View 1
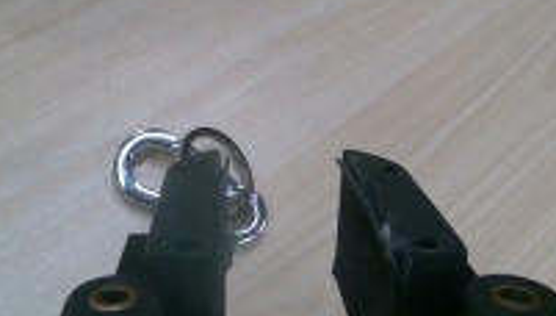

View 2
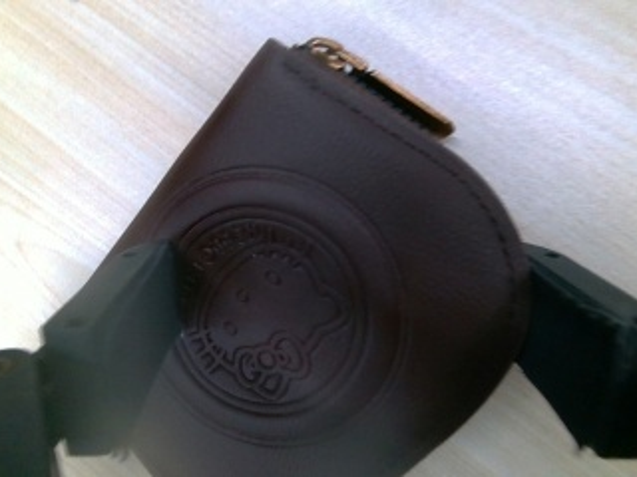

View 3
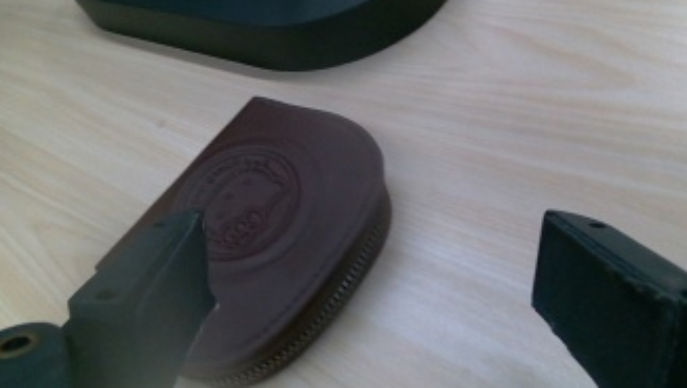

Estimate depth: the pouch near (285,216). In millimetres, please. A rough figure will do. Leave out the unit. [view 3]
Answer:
160
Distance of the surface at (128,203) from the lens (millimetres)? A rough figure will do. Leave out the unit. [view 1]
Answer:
175
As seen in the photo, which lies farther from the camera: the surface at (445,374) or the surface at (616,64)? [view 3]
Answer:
surface at (616,64)
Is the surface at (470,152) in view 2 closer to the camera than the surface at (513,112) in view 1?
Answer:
yes
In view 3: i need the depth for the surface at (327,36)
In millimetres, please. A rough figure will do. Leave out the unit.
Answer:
220
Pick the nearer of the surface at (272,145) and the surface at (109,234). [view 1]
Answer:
surface at (109,234)
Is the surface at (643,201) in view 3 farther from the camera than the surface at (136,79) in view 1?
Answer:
no
